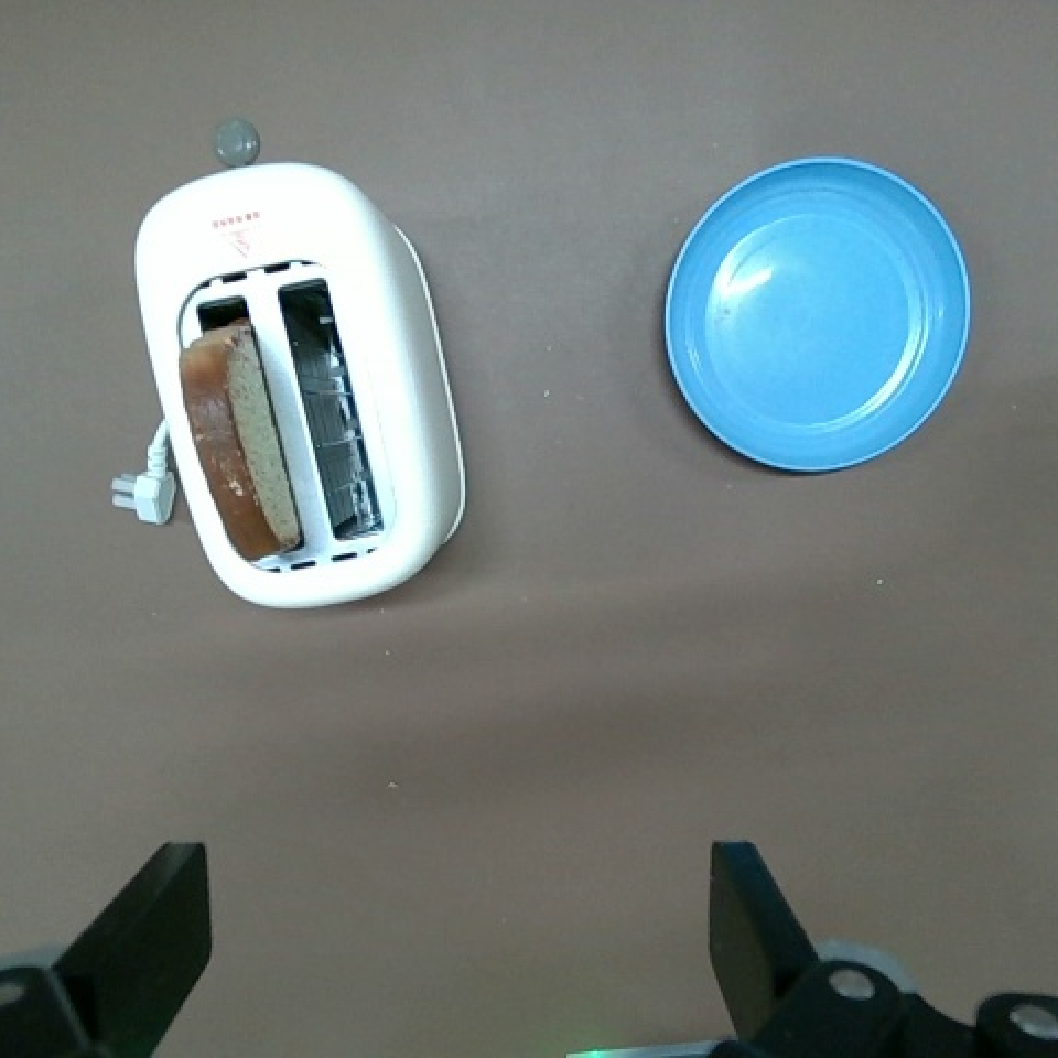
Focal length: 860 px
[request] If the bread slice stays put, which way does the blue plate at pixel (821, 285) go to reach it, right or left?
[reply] left
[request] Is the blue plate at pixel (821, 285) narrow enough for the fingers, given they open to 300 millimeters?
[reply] yes
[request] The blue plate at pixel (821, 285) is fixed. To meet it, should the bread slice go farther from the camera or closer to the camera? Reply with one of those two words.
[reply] farther
